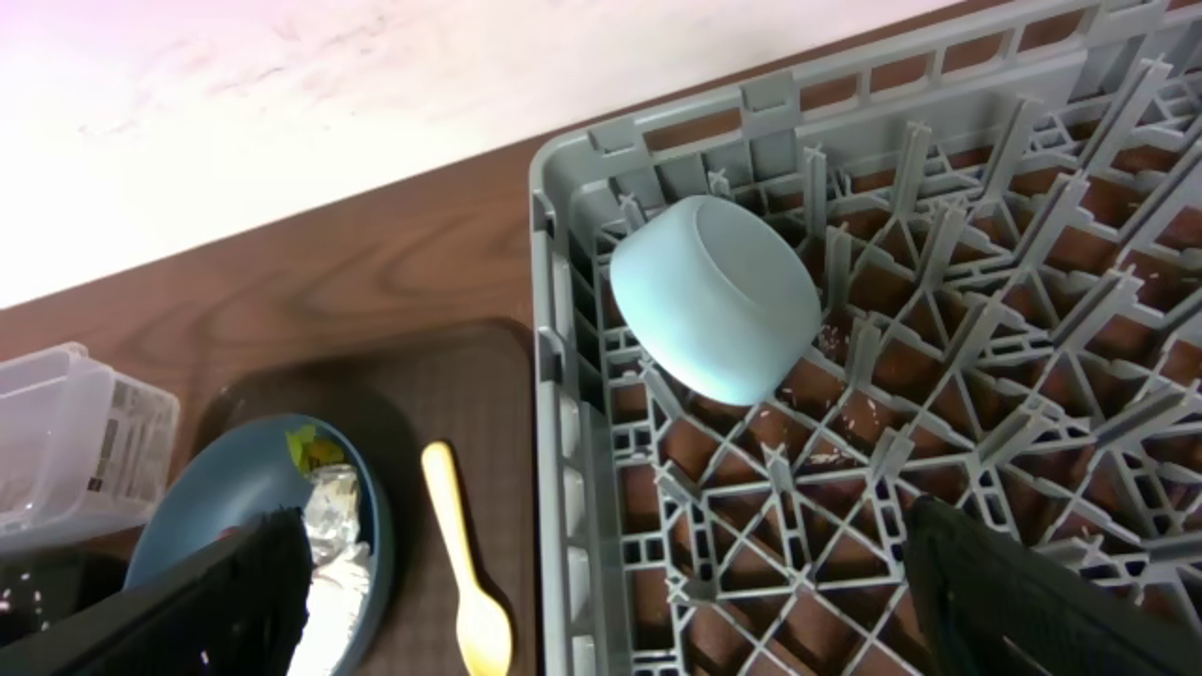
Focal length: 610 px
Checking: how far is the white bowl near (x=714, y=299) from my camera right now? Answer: approx. 0.299 metres
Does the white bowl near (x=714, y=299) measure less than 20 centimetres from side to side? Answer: yes
